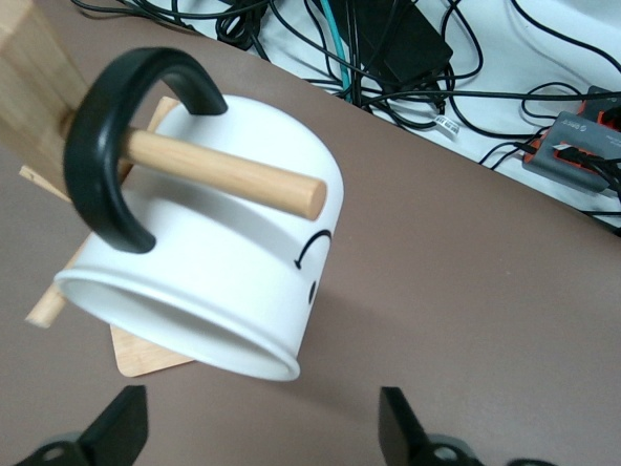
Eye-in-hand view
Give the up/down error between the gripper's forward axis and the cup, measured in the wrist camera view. Up by 0.058 metres
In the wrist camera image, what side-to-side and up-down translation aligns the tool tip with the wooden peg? Left by 0.006 metres, up by 0.088 metres
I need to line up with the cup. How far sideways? Left by 0.009 metres
